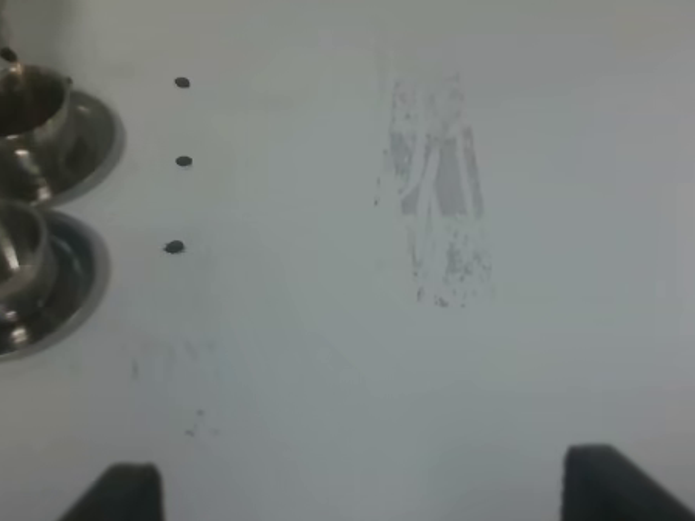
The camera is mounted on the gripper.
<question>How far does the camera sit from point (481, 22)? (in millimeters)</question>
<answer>583 millimeters</answer>
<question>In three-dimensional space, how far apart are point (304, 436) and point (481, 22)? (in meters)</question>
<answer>0.303 meters</answer>
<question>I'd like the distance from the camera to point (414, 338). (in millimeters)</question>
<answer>434 millimeters</answer>
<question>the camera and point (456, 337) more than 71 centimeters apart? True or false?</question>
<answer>false</answer>
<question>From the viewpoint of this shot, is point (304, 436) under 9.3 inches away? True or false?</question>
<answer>false</answer>
